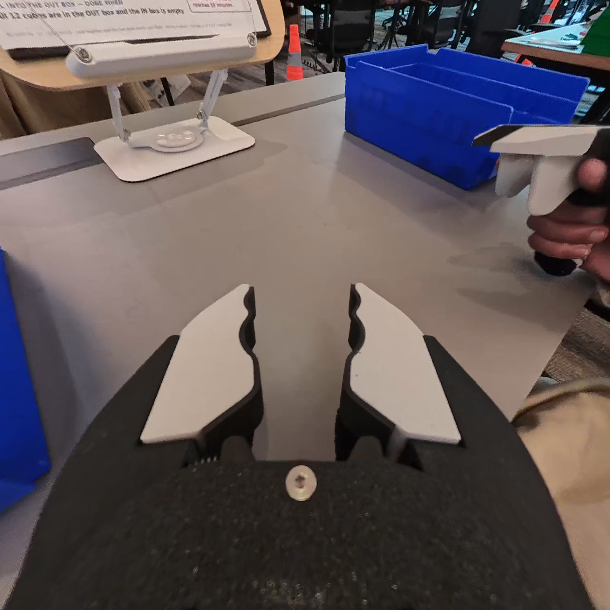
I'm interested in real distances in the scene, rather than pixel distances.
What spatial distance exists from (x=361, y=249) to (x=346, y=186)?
0.137 metres

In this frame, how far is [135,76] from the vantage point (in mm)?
283

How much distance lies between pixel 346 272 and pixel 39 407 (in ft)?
0.879

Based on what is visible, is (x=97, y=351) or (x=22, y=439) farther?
(x=97, y=351)

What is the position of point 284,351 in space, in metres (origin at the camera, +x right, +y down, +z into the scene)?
(-0.017, 0.038, 0.211)

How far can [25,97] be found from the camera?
104.6 centimetres

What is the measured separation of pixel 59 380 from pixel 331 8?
318.0 centimetres

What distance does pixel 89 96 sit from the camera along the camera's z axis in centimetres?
124.2

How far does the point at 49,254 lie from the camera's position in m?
0.273

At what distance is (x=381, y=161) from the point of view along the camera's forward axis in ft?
1.367

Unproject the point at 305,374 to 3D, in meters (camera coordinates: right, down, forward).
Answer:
(0.000, 0.054, 0.200)

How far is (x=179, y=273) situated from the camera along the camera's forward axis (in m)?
0.261

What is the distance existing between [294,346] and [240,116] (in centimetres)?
53.5

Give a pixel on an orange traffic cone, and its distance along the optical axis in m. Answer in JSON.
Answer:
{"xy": [294, 52], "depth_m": 1.488}

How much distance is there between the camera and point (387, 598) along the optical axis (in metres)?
0.037

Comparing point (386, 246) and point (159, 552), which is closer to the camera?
point (159, 552)

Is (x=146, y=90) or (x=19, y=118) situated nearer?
(x=19, y=118)

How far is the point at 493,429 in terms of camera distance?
6.2 centimetres
